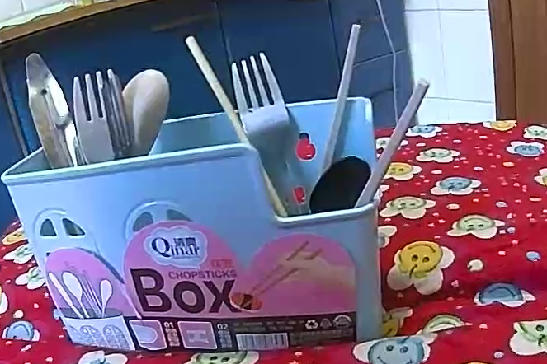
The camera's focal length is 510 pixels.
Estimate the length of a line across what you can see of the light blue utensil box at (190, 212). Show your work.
Real size ~ 12.6 cm
Endpoints: (181, 119), (205, 350)
Apparent size = sqrt((205 - 181)**2 + (350 - 119)**2) = 232 px
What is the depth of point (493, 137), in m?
0.460
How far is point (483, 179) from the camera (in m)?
0.379
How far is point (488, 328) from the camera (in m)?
0.227
